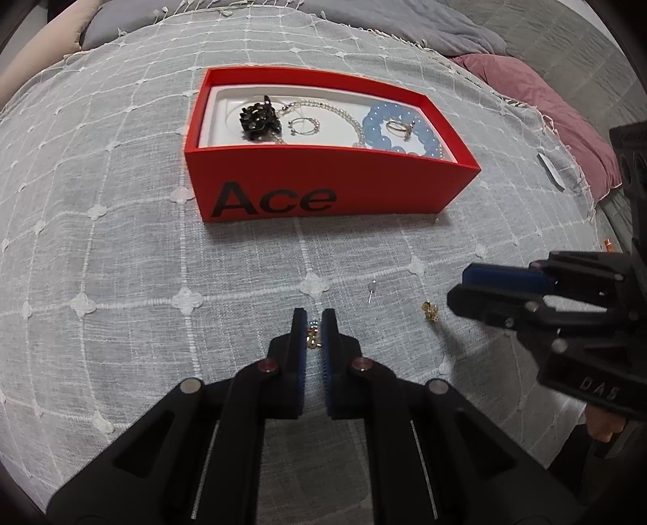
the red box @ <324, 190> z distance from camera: 13 centimeters
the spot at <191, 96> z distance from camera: 19 centimeters
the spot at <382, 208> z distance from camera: 16 centimeters
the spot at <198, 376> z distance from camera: 10 centimeters
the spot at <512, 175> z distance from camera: 26 centimeters
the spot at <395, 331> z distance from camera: 14 centimeters
